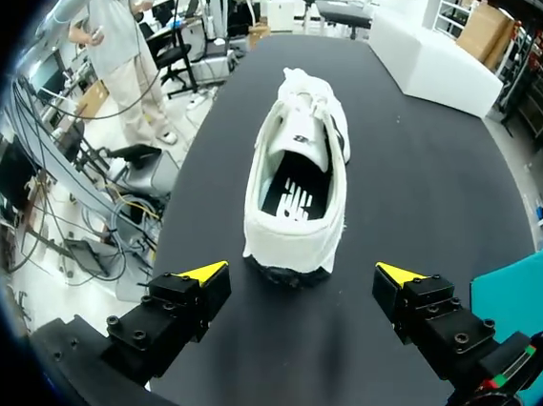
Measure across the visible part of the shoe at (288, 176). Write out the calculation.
Actual size ≈ 7.9 cm
Edges: (249, 174), (346, 181)
Size in pixels = √((346 - 249)² + (181 - 174)²) = 97 px
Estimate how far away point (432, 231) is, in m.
0.223
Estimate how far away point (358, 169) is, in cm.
26.6
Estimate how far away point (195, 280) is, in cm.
8.1
